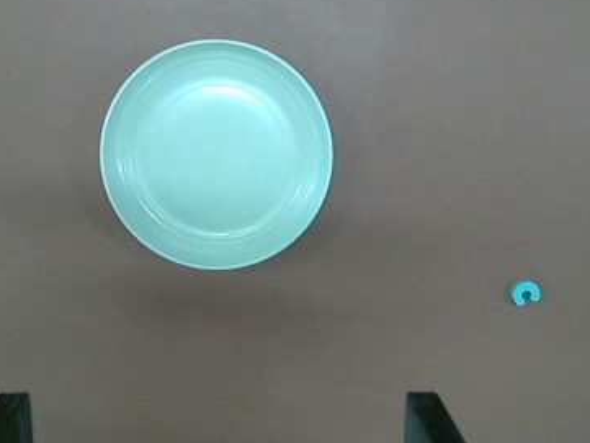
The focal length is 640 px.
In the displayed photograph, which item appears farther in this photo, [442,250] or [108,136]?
[442,250]

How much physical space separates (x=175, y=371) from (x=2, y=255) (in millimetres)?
191

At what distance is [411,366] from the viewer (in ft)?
2.016

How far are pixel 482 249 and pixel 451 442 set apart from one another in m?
0.488

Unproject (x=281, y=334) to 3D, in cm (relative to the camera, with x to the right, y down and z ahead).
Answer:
(-1.3, 10.3, 59.8)

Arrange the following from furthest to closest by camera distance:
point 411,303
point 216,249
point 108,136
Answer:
point 411,303 → point 216,249 → point 108,136

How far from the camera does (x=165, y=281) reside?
22.83 inches

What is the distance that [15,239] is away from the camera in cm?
56.1

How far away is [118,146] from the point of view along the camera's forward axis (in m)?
0.535

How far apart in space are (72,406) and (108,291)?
0.117 meters

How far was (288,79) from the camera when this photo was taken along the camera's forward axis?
20.87 inches

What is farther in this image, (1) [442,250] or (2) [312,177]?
(1) [442,250]

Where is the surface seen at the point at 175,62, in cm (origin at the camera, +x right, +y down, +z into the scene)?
(-10.2, -13.5, 52.6)

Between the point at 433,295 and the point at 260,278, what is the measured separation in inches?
6.35

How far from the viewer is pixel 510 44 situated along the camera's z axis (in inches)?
22.04

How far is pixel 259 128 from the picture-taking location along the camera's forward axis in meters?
0.550

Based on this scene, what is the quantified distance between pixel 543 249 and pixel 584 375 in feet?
0.432

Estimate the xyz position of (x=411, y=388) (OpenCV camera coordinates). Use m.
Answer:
(0.108, 0.156, 0.619)

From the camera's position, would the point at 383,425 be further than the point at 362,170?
Yes

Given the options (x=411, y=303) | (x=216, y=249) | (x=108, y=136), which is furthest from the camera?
(x=411, y=303)

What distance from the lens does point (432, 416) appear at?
0.458 ft

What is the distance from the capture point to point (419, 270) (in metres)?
0.596

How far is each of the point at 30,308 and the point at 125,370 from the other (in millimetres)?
104
